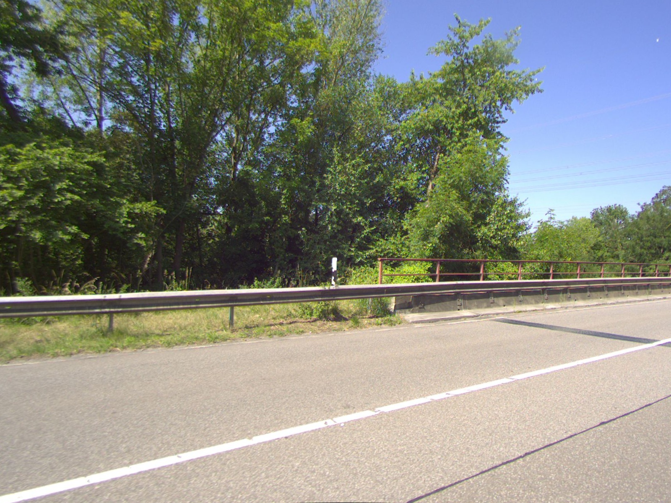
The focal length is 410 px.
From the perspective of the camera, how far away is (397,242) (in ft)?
59.2

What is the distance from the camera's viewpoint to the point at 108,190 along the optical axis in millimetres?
12481

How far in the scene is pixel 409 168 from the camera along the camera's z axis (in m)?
21.0

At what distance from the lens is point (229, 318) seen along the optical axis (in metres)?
7.88

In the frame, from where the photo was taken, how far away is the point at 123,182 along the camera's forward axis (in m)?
14.7

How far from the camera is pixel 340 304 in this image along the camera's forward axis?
954 cm

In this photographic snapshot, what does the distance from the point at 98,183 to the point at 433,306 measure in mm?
10124

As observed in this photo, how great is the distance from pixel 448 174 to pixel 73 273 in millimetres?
14192

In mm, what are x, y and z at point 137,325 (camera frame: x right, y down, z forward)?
(-3722, 1331, 7880)

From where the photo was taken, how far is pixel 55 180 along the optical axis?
9331 millimetres

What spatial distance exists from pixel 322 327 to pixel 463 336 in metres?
2.69

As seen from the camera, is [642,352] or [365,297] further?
[365,297]

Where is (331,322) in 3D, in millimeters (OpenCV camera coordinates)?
(-66, 1412, 8494)

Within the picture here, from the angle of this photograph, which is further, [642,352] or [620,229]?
[620,229]

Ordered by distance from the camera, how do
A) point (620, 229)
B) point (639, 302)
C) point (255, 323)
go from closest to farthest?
point (255, 323) → point (639, 302) → point (620, 229)

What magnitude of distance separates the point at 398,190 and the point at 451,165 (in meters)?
3.65

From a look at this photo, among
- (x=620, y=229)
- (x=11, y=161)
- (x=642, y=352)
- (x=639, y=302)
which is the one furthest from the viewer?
(x=620, y=229)

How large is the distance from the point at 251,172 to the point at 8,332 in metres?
11.0

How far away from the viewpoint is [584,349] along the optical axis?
6.64 meters

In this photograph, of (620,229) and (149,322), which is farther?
(620,229)

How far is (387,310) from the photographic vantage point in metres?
9.89

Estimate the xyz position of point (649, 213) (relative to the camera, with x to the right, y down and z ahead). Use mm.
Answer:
(38805, -4437, 49905)

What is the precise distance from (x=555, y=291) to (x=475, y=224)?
5.18 metres
